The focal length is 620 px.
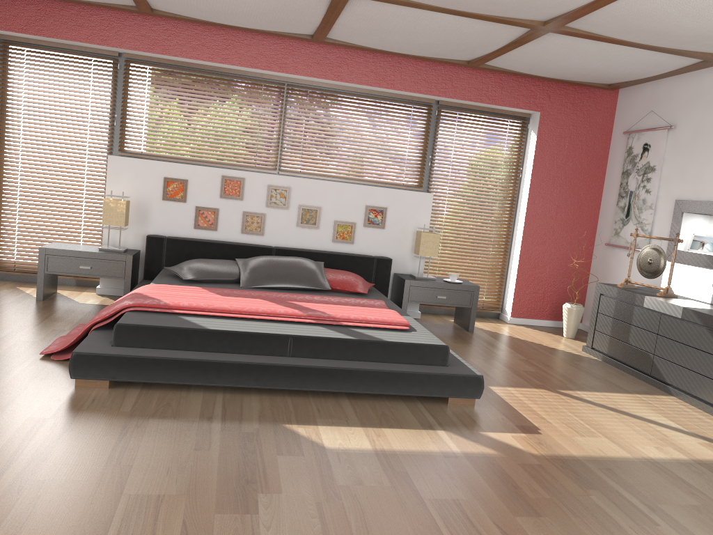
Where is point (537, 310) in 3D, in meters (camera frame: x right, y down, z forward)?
(1.84, 0.44, 6.28)

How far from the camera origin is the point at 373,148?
236 inches

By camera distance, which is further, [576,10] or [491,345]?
[491,345]

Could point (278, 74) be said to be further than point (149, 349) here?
Yes

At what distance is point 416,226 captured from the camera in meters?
5.82

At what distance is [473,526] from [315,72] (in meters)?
4.37

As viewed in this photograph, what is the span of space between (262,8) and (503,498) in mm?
3553

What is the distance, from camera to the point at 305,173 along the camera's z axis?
5827mm

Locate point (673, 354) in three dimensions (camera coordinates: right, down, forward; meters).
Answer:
(2.19, 0.60, 4.27)

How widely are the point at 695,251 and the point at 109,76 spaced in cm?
516

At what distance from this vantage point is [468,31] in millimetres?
4403

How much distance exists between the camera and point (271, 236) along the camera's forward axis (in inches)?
220

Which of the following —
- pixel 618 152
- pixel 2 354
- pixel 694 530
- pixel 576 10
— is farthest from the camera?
pixel 618 152

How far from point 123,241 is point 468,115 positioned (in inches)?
135

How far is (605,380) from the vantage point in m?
4.43

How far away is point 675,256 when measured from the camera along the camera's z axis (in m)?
4.73

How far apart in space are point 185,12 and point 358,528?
164 inches

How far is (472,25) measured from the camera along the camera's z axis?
4278mm

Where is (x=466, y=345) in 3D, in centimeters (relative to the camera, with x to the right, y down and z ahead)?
(90, 64, 501)

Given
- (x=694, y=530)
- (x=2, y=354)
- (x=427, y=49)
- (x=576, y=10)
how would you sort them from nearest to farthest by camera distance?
(x=694, y=530)
(x=2, y=354)
(x=576, y=10)
(x=427, y=49)

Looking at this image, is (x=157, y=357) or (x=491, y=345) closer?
(x=157, y=357)

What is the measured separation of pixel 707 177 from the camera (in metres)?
4.86

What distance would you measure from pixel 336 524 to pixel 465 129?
4.69 metres
